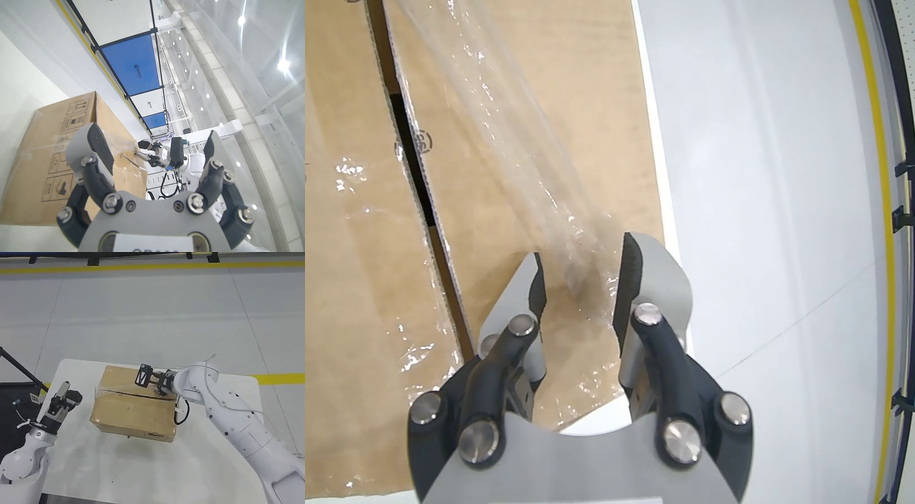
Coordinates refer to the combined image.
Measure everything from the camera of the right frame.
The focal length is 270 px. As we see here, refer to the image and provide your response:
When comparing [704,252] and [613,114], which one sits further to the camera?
[704,252]

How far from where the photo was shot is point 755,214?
124.5 centimetres

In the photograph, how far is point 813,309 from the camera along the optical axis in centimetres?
147.6

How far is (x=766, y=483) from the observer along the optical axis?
1.543 metres

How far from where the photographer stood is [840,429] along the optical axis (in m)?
1.752

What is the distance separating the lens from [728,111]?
3.705 ft

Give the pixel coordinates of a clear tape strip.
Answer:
[494, 114]

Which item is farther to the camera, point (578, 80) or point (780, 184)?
point (780, 184)

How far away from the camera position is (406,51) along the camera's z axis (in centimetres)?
9.9

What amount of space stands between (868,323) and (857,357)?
0.219 m

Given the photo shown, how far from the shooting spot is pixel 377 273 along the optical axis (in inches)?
4.35

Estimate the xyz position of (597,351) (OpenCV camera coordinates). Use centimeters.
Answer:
(-0.7, 5.3, 14.3)

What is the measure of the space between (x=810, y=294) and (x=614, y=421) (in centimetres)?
151.0

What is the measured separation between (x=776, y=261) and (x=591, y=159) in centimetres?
144.0

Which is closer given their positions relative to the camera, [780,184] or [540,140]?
[540,140]

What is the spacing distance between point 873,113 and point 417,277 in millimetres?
2263

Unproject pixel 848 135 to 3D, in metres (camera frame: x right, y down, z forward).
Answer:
(1.271, -0.611, 1.429)

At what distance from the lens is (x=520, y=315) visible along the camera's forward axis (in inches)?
3.32
